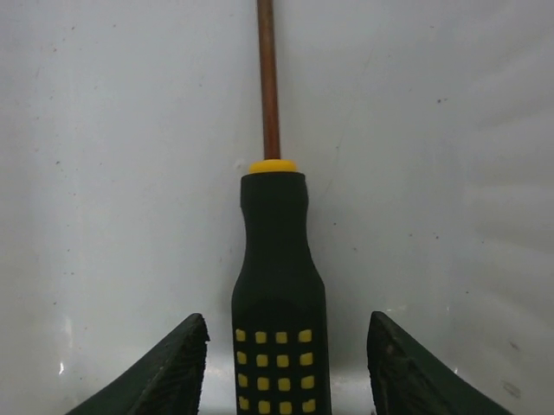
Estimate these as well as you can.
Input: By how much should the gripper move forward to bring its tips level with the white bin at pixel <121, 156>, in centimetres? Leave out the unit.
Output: 3.8
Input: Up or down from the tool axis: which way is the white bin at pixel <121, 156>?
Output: up
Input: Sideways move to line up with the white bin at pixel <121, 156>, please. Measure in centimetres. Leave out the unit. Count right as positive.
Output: -5.5
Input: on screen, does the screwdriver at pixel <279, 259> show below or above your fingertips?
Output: Above.
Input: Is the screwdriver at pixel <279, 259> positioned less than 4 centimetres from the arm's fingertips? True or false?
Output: True.
